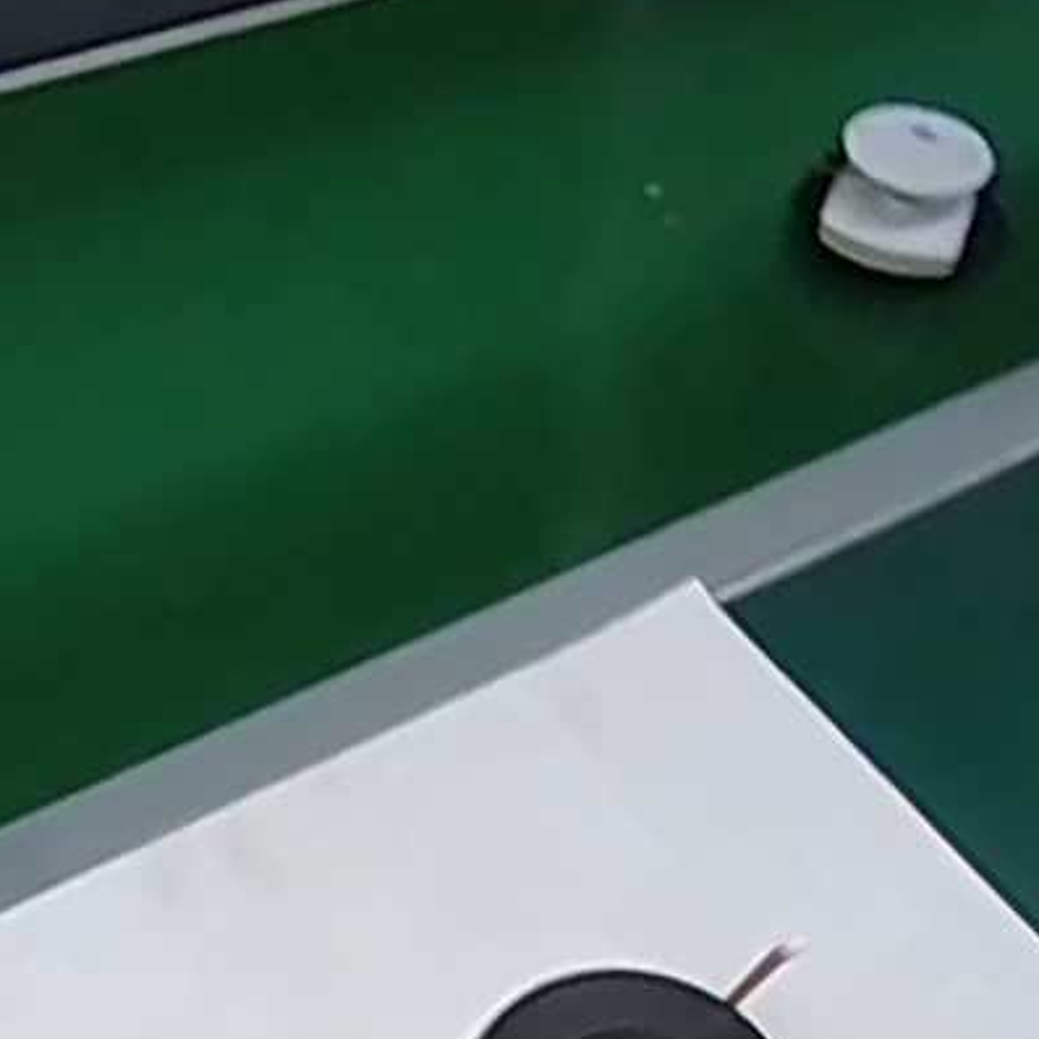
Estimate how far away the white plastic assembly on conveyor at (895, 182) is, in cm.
79.8
